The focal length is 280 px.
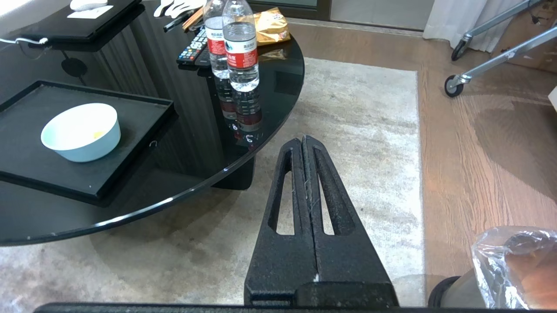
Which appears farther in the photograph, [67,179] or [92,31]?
[92,31]

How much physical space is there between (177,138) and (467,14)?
5.646 feet

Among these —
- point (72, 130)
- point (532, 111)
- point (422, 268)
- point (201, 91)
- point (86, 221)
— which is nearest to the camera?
point (86, 221)

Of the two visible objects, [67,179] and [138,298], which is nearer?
[67,179]

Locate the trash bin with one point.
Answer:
[509,269]

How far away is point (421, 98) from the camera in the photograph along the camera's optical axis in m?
1.296

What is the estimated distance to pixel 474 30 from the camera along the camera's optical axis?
1416 millimetres

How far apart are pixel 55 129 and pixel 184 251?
1.560 feet

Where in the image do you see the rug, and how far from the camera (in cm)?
[370,143], 109.9 cm

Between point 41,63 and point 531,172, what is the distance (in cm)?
159.5

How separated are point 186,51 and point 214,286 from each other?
0.623 meters

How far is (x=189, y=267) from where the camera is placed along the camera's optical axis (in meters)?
0.784

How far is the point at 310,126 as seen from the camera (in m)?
1.174

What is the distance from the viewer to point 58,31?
2.713 feet

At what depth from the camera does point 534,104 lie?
126.1 cm

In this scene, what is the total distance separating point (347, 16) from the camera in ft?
6.139

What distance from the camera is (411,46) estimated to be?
1629 mm

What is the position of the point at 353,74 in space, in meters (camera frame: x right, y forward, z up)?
(0.380, 1.417, 0.418)

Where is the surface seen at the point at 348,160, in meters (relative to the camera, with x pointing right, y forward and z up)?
(0.257, 1.042, -0.009)
